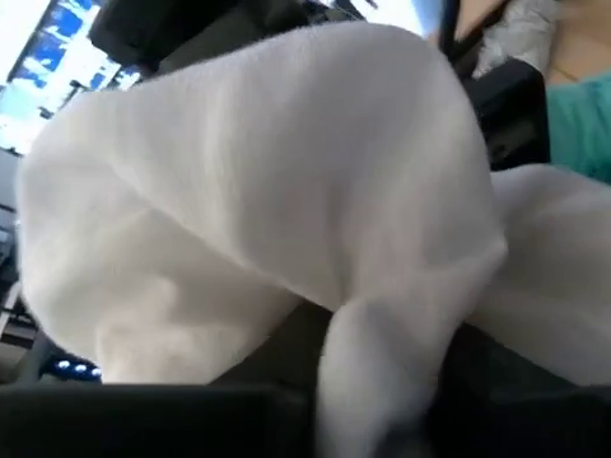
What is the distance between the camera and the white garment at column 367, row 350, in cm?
6.8 centimeters

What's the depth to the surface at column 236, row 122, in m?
0.083 meters

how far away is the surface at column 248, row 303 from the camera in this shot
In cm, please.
10.3 centimeters

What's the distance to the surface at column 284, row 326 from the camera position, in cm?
7.9 centimeters

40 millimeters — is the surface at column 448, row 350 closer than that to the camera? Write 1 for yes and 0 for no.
0

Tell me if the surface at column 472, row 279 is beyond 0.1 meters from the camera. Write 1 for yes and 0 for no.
0

